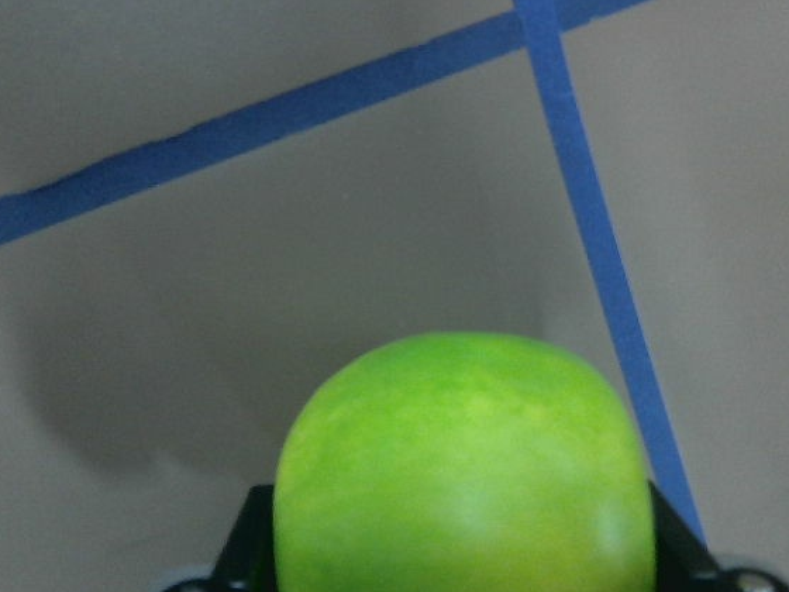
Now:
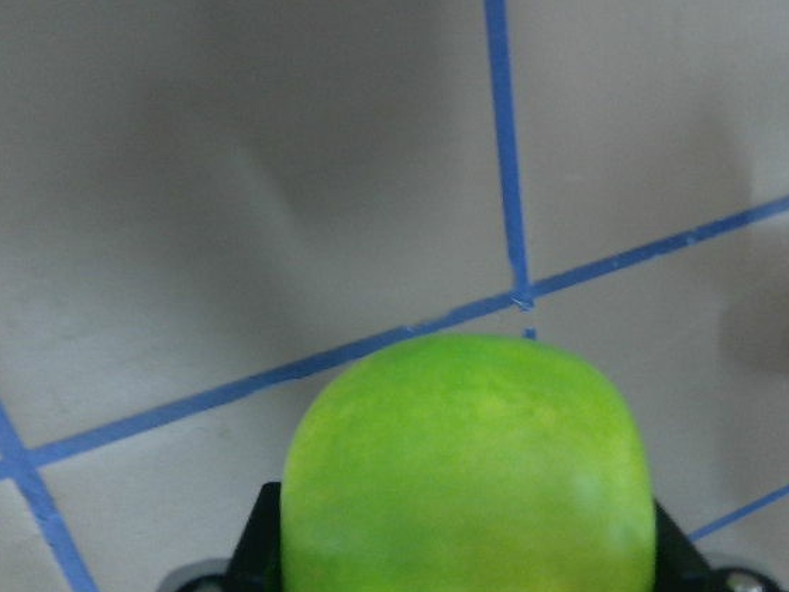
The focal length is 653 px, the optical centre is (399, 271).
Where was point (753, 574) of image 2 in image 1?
on the gripper
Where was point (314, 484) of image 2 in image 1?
moved
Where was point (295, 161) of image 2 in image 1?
out of view
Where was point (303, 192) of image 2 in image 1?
out of view
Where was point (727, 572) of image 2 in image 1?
on the gripper
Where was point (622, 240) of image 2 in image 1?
out of view
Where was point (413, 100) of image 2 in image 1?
out of view
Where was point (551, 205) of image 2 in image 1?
out of view
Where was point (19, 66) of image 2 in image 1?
[777, 236]
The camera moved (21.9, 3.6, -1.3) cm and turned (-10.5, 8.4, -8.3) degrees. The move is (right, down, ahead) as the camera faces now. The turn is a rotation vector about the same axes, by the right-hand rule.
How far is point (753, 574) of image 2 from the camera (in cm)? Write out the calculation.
Match in image 1: it moves with the camera, so can't triangulate
Depth ≈ 10.7 cm
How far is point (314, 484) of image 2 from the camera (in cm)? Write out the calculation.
Match in image 1: it moved, so can't triangulate
Depth ≈ 14.7 cm
